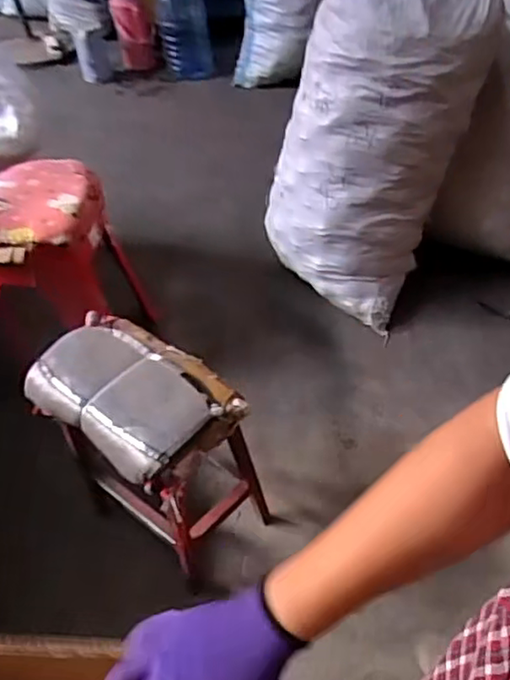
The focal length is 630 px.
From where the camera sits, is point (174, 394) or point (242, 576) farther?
point (242, 576)

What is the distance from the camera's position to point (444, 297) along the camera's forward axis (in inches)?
78.30

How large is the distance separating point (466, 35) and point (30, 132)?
1347mm

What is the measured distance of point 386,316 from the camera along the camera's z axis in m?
1.937

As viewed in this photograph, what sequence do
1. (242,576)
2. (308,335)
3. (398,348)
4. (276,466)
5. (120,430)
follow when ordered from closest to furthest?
(120,430)
(242,576)
(276,466)
(398,348)
(308,335)

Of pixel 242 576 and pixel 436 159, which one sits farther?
pixel 436 159

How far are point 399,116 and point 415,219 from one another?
12.80 inches

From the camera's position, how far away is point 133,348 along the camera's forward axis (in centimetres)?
129.7

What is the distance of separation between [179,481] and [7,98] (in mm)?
1513

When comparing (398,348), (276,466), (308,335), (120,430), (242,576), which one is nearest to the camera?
(120,430)

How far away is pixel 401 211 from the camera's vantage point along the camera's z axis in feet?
5.972

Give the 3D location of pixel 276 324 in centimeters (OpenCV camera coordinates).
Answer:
(8.2, -4.5, 209.1)

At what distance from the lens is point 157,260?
2133mm

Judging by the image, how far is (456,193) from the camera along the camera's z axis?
1.840 m

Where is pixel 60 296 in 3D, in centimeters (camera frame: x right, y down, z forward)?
(-49.6, -10.5, 177.1)

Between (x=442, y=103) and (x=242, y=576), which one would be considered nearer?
(x=242, y=576)

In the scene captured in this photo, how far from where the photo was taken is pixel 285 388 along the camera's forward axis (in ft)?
5.682

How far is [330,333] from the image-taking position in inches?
80.40

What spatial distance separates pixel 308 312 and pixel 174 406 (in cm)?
98.3

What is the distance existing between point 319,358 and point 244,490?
0.592 metres

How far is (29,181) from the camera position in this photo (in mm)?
1803

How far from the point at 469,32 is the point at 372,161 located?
38.4cm

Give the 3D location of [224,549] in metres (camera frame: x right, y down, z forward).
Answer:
(-0.067, 0.499, 1.484)
